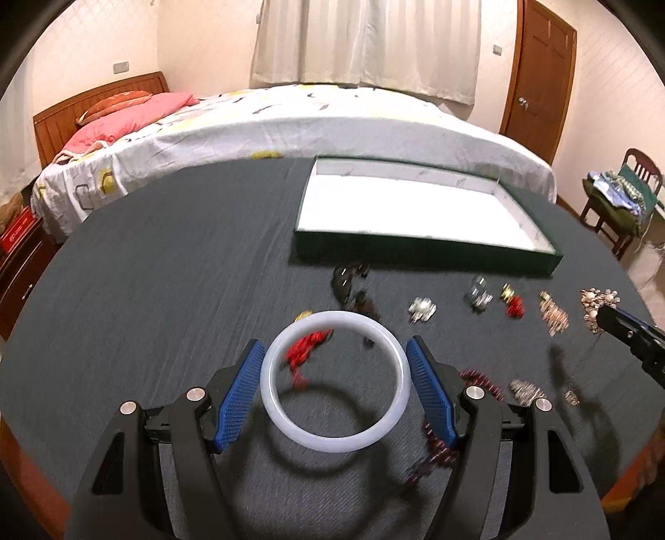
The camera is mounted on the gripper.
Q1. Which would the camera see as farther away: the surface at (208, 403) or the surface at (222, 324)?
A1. the surface at (222, 324)

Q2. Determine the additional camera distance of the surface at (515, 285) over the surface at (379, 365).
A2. 0.060 m

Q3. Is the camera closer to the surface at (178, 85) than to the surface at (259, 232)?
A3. no

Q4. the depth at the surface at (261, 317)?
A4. 0.200 m

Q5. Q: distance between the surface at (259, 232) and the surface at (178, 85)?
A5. 2.219 m

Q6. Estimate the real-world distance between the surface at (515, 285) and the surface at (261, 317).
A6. 0.266 m

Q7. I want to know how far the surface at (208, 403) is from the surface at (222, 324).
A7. 0.133 m

